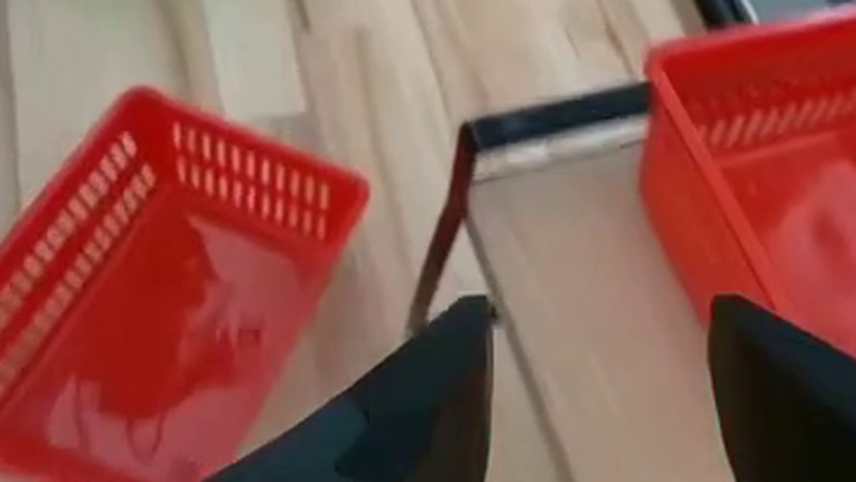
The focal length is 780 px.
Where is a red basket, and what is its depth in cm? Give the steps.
Location: (91, 373)
Edge pixels: (6, 236), (271, 383)
Apparent span = √((271 − 6)² + (383 − 236)²) = 303 px
True span ≈ 11.5 cm
Distance = focal length × true span ÷ apparent span = 780 × 11.5 ÷ 303 = 29.6 cm
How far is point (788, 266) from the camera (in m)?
0.245
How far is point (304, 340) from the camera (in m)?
0.351
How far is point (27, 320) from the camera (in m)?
0.307
